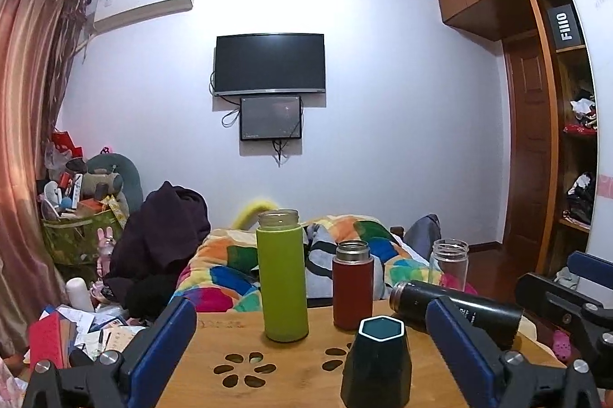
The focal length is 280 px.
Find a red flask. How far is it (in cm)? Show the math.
Position in the image: (353, 287)
Edge pixels: (332, 285), (374, 285)
Apparent size = 374 - 332 = 42 px
Real size ≈ 6.1 cm
Distance = focal length * real size / apparent size = 280 * 6.1 / 42 = 40.7 cm
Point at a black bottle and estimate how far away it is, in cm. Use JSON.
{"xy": [487, 310], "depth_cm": 30.6}
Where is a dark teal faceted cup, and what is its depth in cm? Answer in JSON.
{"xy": [376, 368], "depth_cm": 22.0}
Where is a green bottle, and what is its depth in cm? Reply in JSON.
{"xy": [283, 278], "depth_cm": 35.6}
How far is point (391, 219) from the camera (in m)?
2.076
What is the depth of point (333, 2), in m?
1.619
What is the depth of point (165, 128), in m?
1.671
